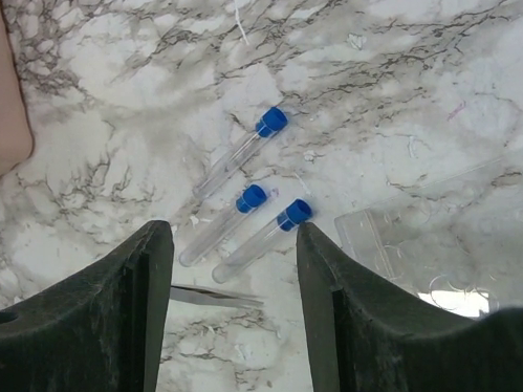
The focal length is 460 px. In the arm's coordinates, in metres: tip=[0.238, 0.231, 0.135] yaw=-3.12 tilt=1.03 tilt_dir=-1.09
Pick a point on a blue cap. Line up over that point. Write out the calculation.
Blue cap: at (273, 122)
Where the gripper would land: (372, 208)
Error right in the image ≈ -0.056 m
Error up in the image ≈ 0.049 m
Image right, in the arm's axes = (cos(yaw), sin(yaw)) = (cos(-3.12), sin(-3.12)) = (-1.000, -0.022)
Image up, in the arm's axes = (-sin(yaw), cos(yaw)) = (0.022, -1.000)
Move = error right · image right + error up · image up = -0.056 · (-1.000, -0.022) + 0.049 · (0.022, -1.000) = (0.057, -0.048) m
Goal = tip + move = (0.238, 0.231) + (0.057, -0.048) = (0.295, 0.183) m
Distance to move = √(0.057² + (-0.048)²) = 0.075 m
Already lined up (within 0.02 m)? 0.075 ≥ 0.02, so no
